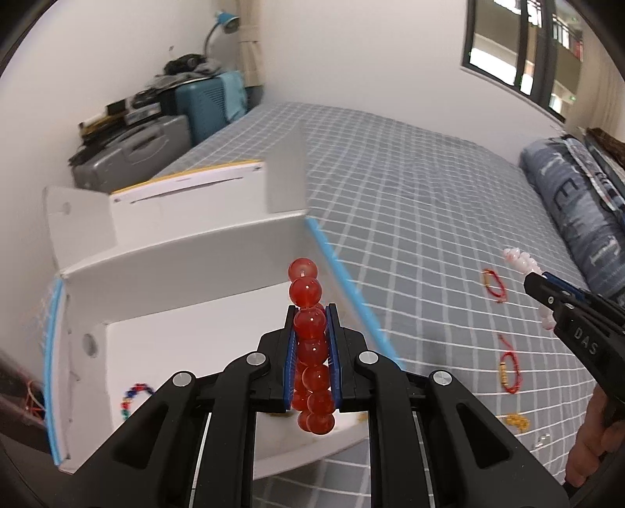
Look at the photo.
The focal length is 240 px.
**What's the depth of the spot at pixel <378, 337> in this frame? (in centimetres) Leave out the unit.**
18.2

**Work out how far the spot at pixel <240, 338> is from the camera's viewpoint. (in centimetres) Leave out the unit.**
28.4

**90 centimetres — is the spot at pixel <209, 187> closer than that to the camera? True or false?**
true

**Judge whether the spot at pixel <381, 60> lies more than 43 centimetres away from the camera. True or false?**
true

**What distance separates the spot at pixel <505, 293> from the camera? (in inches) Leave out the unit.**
14.3

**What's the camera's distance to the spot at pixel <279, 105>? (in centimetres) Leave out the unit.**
100.3

